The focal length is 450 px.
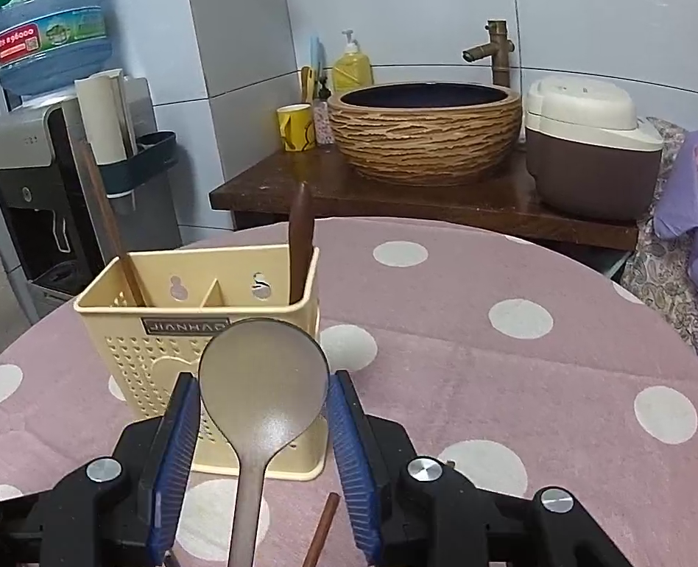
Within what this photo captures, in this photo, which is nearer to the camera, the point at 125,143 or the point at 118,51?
the point at 125,143

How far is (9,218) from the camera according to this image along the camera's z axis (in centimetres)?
81.9

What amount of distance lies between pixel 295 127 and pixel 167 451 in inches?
40.97

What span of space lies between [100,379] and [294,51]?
101.6 centimetres

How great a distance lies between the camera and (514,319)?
1.471 feet

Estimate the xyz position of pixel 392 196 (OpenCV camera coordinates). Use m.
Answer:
(0.076, -0.145, 0.758)

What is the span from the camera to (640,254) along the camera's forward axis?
24.33 inches

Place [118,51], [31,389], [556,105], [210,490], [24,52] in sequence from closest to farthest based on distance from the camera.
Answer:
[210,490] < [31,389] < [556,105] < [24,52] < [118,51]

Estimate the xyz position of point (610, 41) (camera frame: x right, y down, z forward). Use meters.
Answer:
(0.645, -0.543, 0.825)

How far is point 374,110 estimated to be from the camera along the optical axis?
0.713 meters

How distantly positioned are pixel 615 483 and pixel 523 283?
0.894 ft

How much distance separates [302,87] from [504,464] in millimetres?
1048

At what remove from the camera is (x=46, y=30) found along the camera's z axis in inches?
24.15

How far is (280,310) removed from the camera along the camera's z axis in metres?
0.222

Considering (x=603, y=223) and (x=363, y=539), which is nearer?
(x=363, y=539)

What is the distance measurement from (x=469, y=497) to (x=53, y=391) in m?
0.450

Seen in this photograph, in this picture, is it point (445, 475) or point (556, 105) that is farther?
point (556, 105)

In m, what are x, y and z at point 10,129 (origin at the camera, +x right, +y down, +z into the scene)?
(-0.641, -0.303, 0.658)

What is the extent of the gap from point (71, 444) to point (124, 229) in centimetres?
64.3

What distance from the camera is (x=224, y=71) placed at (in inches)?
33.72

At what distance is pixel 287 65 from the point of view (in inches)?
42.53

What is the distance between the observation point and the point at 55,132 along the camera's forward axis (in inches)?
25.61

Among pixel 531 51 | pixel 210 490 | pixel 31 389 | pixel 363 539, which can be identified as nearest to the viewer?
pixel 363 539
